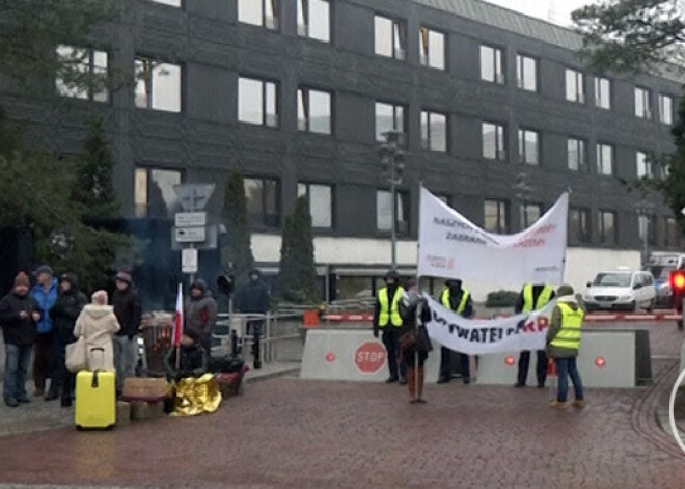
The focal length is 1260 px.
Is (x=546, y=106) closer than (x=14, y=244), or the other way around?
(x=14, y=244)

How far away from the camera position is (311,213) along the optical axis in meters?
46.4

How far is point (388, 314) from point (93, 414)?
6.40m

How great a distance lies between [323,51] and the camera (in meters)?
46.5

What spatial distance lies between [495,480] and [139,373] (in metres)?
9.23

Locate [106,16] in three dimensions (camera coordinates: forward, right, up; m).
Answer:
(26.11, -4.90, 4.74)

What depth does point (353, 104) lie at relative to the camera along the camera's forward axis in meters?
48.0

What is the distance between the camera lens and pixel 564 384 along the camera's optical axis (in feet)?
56.4

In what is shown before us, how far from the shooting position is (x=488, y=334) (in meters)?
19.9

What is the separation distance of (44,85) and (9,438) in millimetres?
11915

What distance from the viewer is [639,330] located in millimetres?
20609

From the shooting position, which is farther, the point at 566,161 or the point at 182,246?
the point at 566,161

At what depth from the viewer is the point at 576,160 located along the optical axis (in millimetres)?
62375

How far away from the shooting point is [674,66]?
29.7m

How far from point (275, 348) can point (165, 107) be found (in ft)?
54.4

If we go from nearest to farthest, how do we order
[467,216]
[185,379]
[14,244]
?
[185,379] → [14,244] → [467,216]

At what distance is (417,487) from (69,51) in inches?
678

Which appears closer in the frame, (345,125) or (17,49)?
(17,49)

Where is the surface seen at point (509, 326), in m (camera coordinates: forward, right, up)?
(19.69, 2.61, -1.28)

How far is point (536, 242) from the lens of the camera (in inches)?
743

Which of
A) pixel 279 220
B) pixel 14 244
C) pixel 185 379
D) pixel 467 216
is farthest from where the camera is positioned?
pixel 467 216

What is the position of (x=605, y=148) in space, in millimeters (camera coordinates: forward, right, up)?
(64750, 13533, 4911)

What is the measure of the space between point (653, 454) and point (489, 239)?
6402 mm
